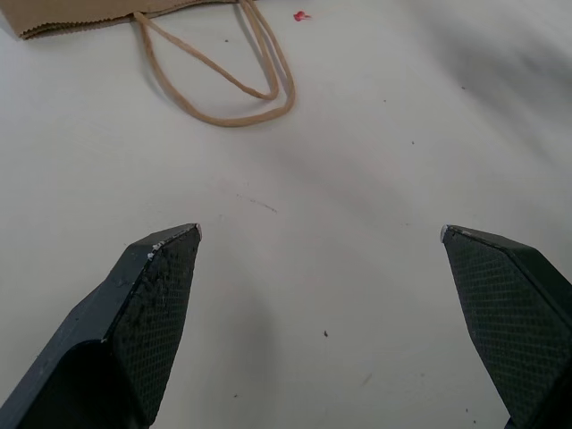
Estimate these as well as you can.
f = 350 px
What is the Euclidean distance between the point at column 274, row 75 and the point at column 36, row 368? Give it in inches. Return JSON.
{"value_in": 7.7}
What is the Euclidean distance between the point at column 216, row 186 and the point at column 8, row 27? Give it in inches. Return JSON.
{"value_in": 5.6}
What is the Euclidean distance between the point at column 234, row 54 and the point at column 558, row 131? Give it in inches. Return JSON.
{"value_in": 9.8}
Can you tell how far the point at column 8, row 27 is from the camera? Give it in inches. Return JSON.
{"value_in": 7.3}
i need the depth for the point at column 36, row 368
Give it in inches. Return JSON.
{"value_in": 2.1}
Please tell me the depth of the point at column 274, row 75 as seen from the camera. Give it in inches. Return JSON.
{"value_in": 8.4}
